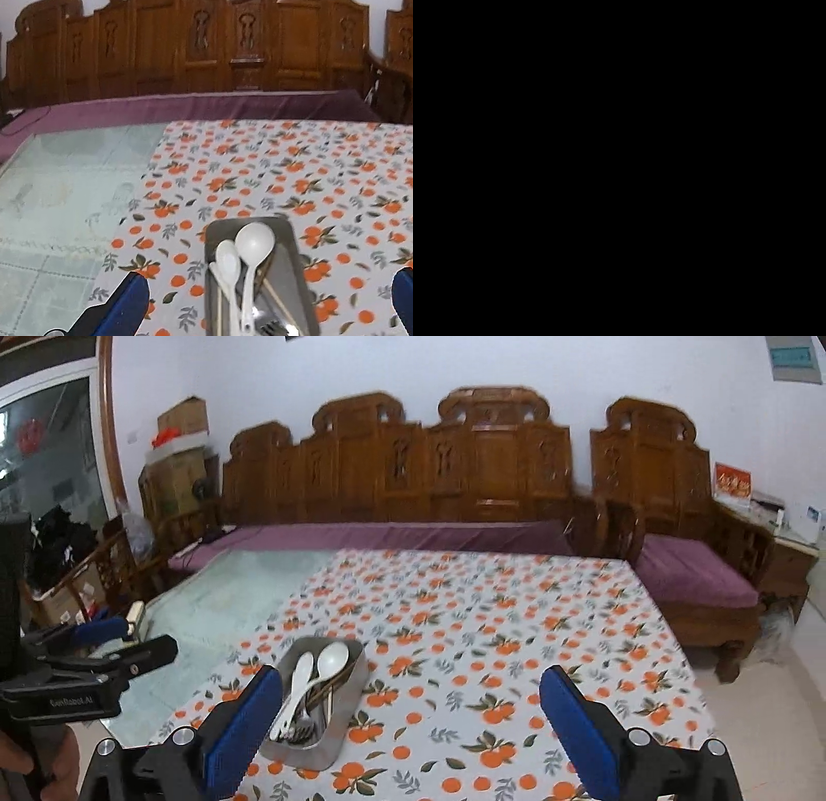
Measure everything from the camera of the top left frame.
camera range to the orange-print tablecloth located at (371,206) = 19.2 inches
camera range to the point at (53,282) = 16.8 inches
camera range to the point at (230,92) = 55.2 inches
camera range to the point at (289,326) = 12.8 inches
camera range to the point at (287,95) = 51.2 inches
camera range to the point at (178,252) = 17.9 inches
